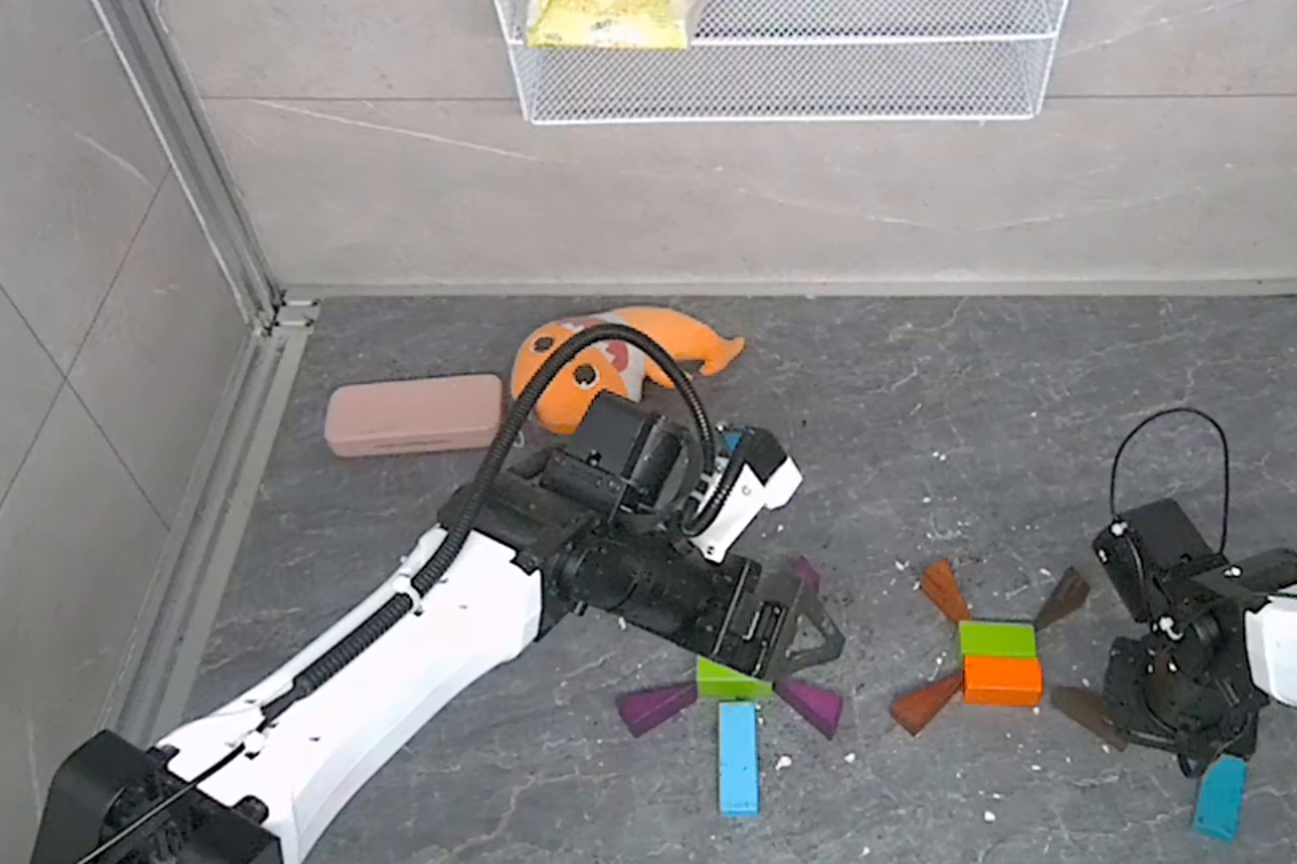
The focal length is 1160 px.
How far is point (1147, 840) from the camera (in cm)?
87.2
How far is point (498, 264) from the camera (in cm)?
124.6
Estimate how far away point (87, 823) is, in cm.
43.4
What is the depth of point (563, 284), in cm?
126.1
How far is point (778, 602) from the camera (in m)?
0.710
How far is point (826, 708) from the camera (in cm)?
91.9
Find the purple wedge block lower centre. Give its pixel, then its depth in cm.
(824, 709), 92.0 cm
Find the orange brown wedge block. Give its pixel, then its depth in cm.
(937, 583), 98.8 cm
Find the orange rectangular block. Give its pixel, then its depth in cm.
(989, 680), 91.7 cm
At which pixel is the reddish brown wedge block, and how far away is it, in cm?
(915, 708), 91.2 cm
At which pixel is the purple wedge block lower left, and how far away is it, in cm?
(642, 708), 91.9 cm
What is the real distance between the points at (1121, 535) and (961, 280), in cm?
54.0
